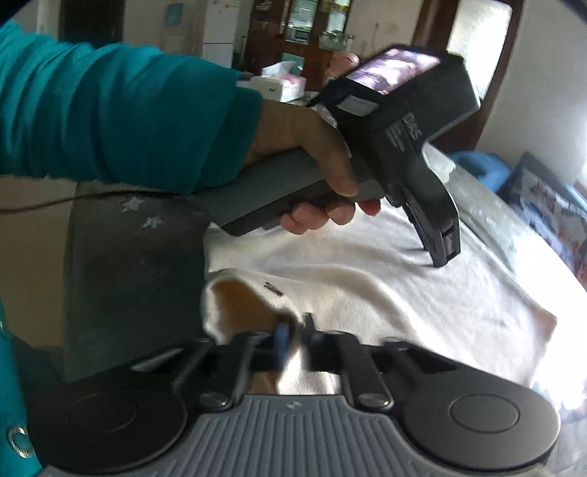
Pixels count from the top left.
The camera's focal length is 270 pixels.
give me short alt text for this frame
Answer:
A person in a teal sleeve holds a black handheld device above a piece of beige cloth.
How far is the point @ (311, 26) from where the picture was taken (millimetres)? A rough figure will do.
Answer:
~2377 millimetres
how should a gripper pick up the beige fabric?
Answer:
Pinch a raised fold or a loose edge gently and lift slowly so it doesn't snag or drag.
When you look at this photo, can you tell me which of the two, the spot at pixel (498, 327) or the point @ (220, 29), is positioned farther away from the camera that took it?
Answer:
the point @ (220, 29)
Estimate depth: the spot at pixel (243, 109). Use millimetres. A rough figure will do.
Answer:
~139 millimetres
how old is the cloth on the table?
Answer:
Can't tell its age from a photo.
What's the distance from my viewpoint to the spot at pixel (479, 367) (millimetres)? A rough figure will do.
Answer:
~171 millimetres
